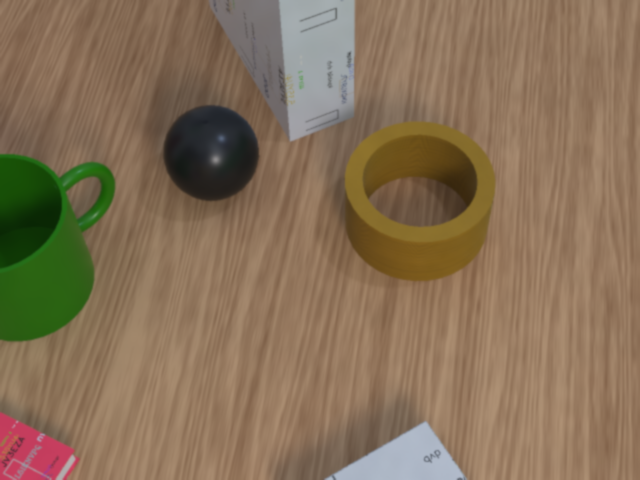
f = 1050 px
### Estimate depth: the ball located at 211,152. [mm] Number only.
695

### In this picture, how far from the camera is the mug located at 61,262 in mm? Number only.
651

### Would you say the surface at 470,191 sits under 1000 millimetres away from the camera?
Yes

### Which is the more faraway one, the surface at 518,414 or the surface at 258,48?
surface at 258,48

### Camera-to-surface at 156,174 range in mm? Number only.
761

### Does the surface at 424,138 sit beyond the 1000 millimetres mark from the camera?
No

